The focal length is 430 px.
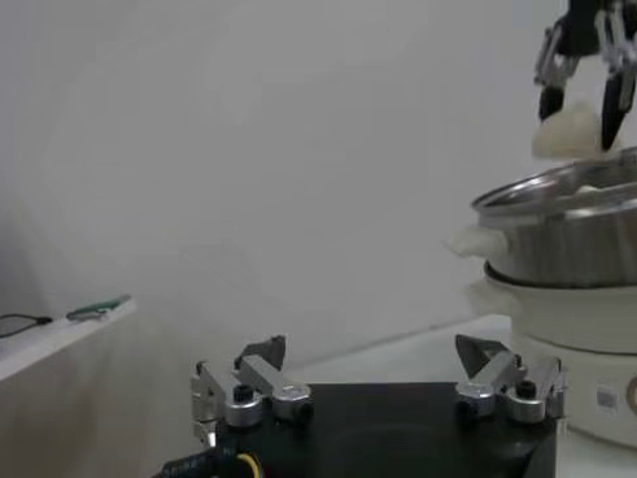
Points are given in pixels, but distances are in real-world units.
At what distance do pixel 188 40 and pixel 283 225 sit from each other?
34.4 cm

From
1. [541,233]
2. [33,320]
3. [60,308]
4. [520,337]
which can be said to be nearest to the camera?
[541,233]

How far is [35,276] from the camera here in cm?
82.2

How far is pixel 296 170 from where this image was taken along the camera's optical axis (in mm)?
729

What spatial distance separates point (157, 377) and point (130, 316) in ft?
0.41

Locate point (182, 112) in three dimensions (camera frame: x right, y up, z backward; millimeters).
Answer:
(-231, 215, -744)

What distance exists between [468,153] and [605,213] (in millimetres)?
419

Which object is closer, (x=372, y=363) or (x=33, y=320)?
(x=372, y=363)

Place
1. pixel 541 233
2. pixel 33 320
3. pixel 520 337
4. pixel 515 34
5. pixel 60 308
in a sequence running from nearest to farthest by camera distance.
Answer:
pixel 541 233
pixel 520 337
pixel 515 34
pixel 33 320
pixel 60 308

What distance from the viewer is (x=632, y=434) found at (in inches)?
12.41

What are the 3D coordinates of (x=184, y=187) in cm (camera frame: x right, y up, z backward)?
(-23.1, 8.9, -76.1)

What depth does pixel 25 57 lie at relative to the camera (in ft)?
2.53

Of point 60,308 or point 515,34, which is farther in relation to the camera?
point 60,308

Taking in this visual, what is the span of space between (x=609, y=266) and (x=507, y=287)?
0.10 metres

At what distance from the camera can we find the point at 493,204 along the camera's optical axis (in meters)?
0.48

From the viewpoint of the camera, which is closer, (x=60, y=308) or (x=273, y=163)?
(x=273, y=163)

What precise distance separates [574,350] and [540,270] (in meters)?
0.07

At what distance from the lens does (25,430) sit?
2.836ft

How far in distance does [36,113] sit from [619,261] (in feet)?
2.94

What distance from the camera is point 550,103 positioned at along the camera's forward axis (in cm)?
41.8

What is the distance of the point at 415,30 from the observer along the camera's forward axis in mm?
672

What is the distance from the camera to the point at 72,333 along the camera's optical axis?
21.35 inches

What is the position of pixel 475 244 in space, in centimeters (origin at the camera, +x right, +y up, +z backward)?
(14.5, -0.5, -38.4)
